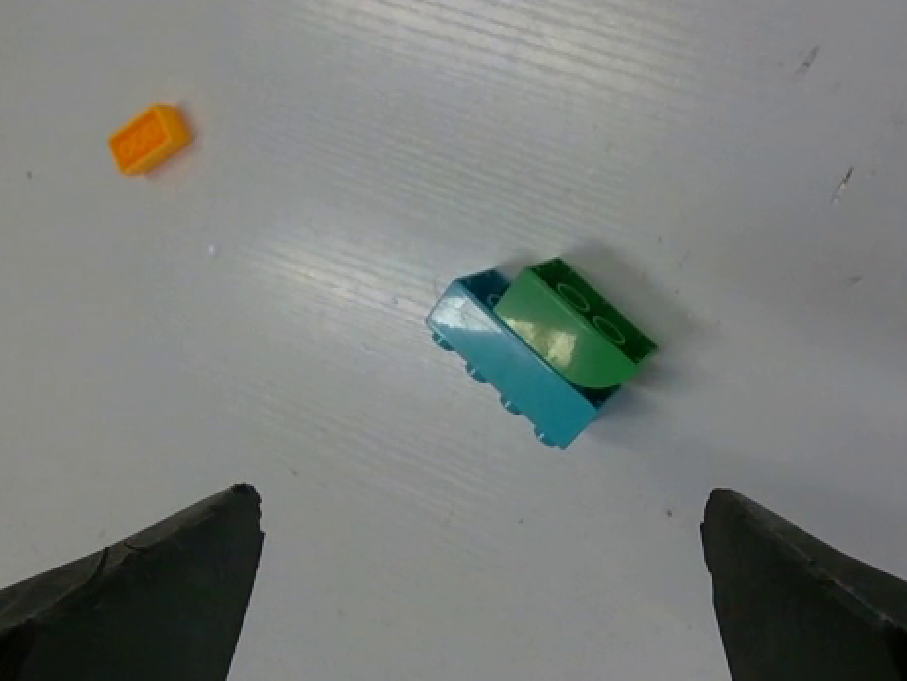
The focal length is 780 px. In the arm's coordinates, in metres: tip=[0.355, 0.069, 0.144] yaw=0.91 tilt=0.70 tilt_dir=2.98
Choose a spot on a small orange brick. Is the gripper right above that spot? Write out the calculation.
Small orange brick: at (156, 133)
Where the gripper would land: (617, 386)
Gap right in the image ≈ -0.195 m
Gap up in the image ≈ 0.083 m
Image right, in the arm's axes = (cos(yaw), sin(yaw)) = (cos(0.91), sin(0.91)) = (0.614, 0.790)
Image up, in the arm's axes = (-sin(yaw), cos(yaw)) = (-0.790, 0.614)
Move = gap right × image right + gap up × image up = -0.195 × (0.614, 0.790) + 0.083 × (-0.790, 0.614) = (-0.185, -0.103) m
New position = tip + move = (0.355, 0.069) + (-0.185, -0.103) = (0.170, -0.034) m
Length of the move = √((-0.185)² + (-0.103)²) = 0.212 m
Lined up (within 0.02 m)? 0.212 ≥ 0.02, so no
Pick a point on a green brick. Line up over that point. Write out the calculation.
Green brick: at (558, 314)
Where the gripper would land: (617, 386)
Gap right in the image ≈ -0.019 m
Gap up in the image ≈ 0.022 m
Image right, in the arm's axes = (cos(yaw), sin(yaw)) = (cos(0.91), sin(0.91)) = (0.614, 0.790)
Image up, in the arm's axes = (-sin(yaw), cos(yaw)) = (-0.790, 0.614)
Move = gap right × image right + gap up × image up = -0.019 × (0.614, 0.790) + 0.022 × (-0.790, 0.614) = (-0.029, -0.002) m
New position = tip + move = (0.355, 0.069) + (-0.029, -0.002) = (0.326, 0.067) m
Length of the move = √((-0.029)² + (-0.002)²) = 0.029 m
Lined up before the move (within 0.02 m)? 0.029 ≥ 0.02, so no
